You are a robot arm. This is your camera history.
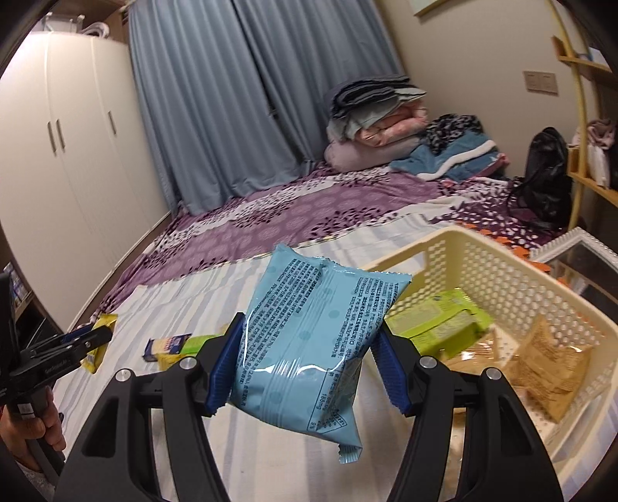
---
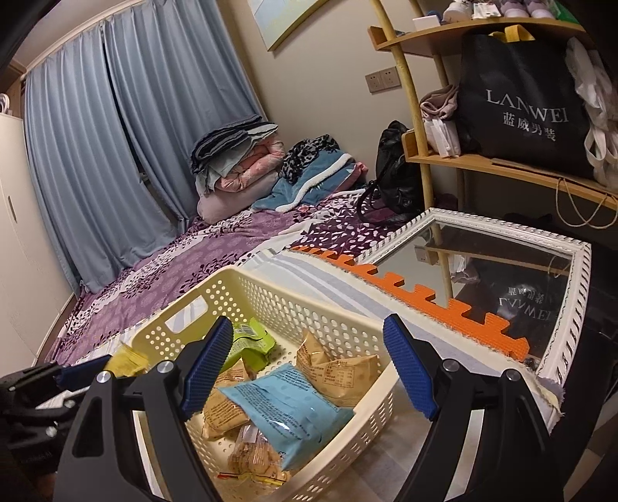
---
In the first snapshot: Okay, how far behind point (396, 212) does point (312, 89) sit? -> 21.0 inches
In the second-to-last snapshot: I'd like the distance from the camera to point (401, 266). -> 16.0 inches
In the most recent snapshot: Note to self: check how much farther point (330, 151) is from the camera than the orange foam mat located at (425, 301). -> 34.4 inches
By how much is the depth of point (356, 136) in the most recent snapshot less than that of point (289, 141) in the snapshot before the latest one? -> 14.3 inches
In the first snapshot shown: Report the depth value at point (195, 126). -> 50.3 inches
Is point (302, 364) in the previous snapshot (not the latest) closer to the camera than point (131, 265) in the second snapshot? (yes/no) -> yes
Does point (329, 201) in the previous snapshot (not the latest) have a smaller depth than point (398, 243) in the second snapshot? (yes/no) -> no
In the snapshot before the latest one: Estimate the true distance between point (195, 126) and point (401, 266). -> 60.3 inches
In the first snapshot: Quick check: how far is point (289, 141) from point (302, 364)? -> 60.3 inches
